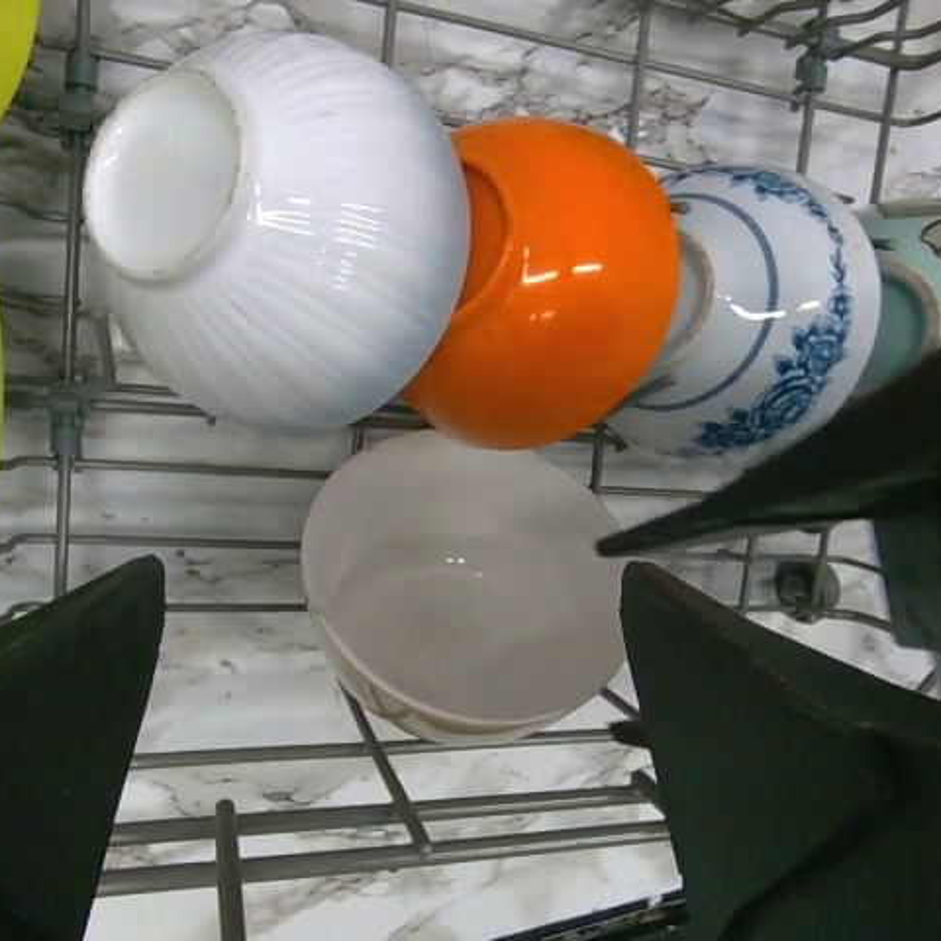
The white ribbed bowl at (277, 216) is approximately 0.104 metres in width.
The range from the camera to the white ribbed bowl at (277, 216) is 0.186 metres.
A straight line from the orange glossy bowl at (557, 332) to the white ribbed bowl at (277, 216) would be 0.090 metres long.
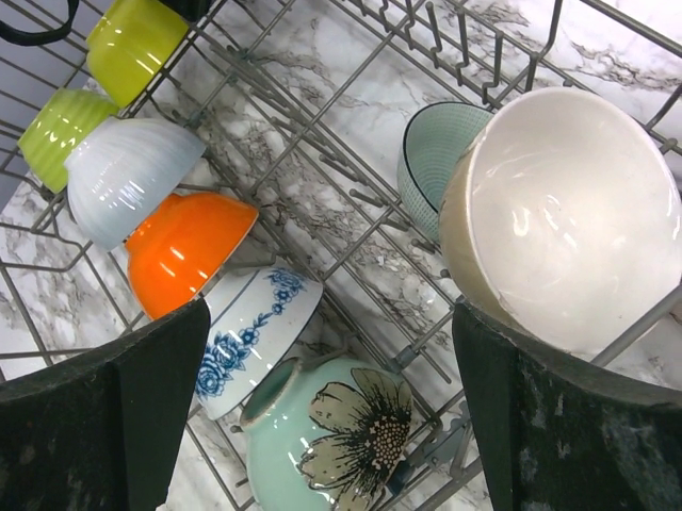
The white bowl at (131, 162) is approximately 0.102 metres in width.
The range from the camera to the white bowl at (131, 162) is 0.296 metres.
A straight line from the orange bowl at (183, 242) to the beige bowl at (562, 210) would be 0.229 metres long.
